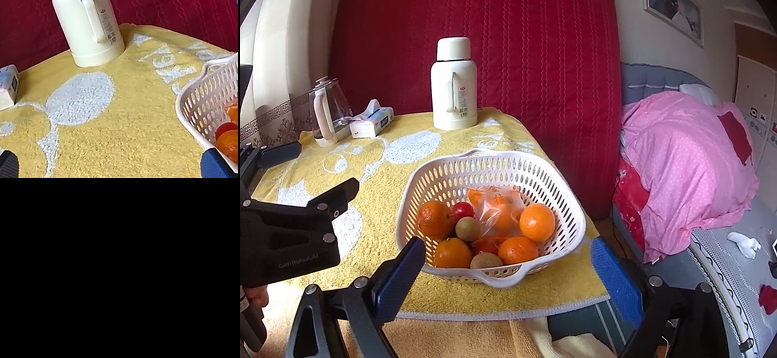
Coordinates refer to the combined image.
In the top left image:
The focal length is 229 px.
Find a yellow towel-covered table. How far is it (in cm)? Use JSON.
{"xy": [97, 138], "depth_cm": 30.7}
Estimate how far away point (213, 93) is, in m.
0.24
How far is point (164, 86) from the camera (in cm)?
36.2
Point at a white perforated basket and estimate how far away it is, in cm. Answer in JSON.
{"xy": [234, 79], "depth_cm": 24.8}
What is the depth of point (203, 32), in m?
1.06
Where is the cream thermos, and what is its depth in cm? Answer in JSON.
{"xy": [86, 13], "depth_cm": 43.9}
